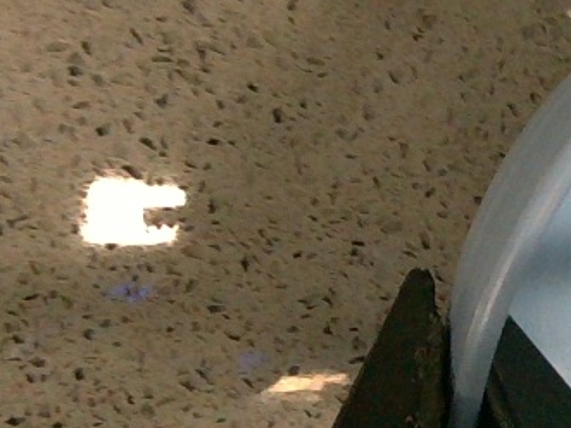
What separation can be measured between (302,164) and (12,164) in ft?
0.17

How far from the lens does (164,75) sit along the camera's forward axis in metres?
0.13

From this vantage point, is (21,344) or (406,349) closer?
(406,349)

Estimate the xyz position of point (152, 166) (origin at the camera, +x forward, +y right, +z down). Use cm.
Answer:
(12.9, -2.4, -0.9)

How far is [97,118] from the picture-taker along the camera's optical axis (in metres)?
0.13

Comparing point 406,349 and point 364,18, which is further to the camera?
point 364,18

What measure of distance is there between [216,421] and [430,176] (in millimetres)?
63

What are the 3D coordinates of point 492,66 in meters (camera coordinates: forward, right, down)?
(0.130, 0.041, -0.029)

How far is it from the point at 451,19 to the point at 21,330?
0.322 feet

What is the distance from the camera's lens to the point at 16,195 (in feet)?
0.42

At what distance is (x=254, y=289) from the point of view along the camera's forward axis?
13.4 cm

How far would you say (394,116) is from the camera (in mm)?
130

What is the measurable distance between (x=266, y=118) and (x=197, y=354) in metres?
0.05

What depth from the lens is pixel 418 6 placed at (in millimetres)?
127

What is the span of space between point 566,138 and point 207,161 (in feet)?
0.24

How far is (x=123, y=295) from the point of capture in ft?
0.43

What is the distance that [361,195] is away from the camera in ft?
0.43

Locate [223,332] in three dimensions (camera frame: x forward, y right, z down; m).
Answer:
(0.135, -0.011, 0.022)

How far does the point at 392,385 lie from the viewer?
0.07 m

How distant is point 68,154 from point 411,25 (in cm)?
6.7
